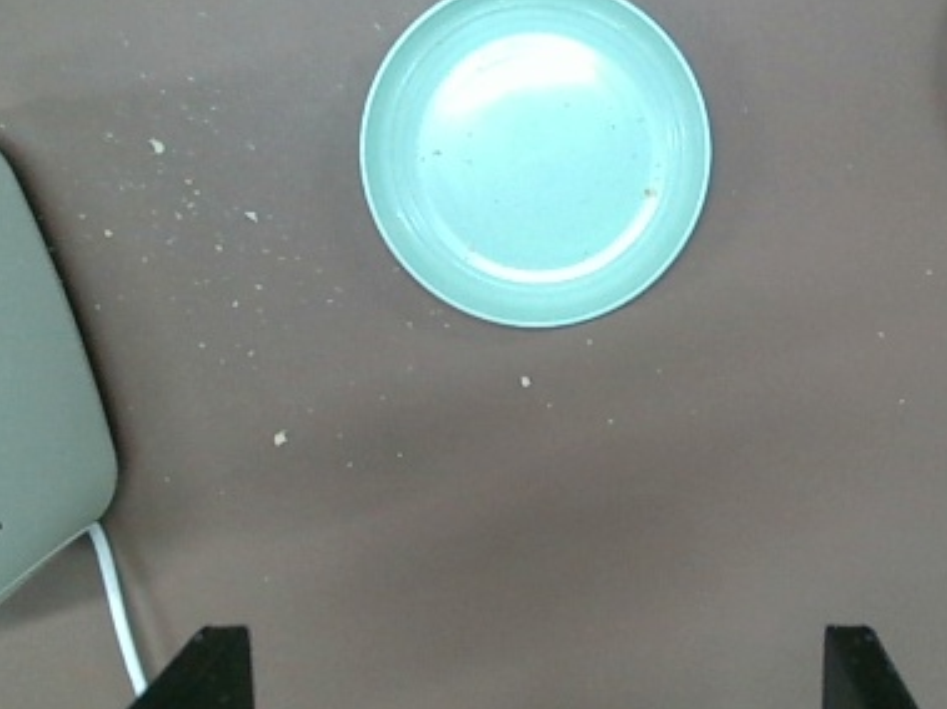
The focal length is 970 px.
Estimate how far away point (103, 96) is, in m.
0.547
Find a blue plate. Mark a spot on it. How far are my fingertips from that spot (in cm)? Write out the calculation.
Where the fingertips would meet: at (542, 645), depth ≈ 16.4 cm
Blue plate: at (535, 133), depth ≈ 56.5 cm
Ahead = object depth - fingertip depth = 56.5 - 16.4 = 40.1 cm
Right of the fingertips ≈ -2.9 cm
Down from the fingertips ≈ -14.8 cm
Total distance = √(ahead² + right² + down²) = √(40.1² + (-2.9)² + (-14.8)²) = 42.8 cm
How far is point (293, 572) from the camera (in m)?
0.595
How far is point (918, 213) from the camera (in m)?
0.599
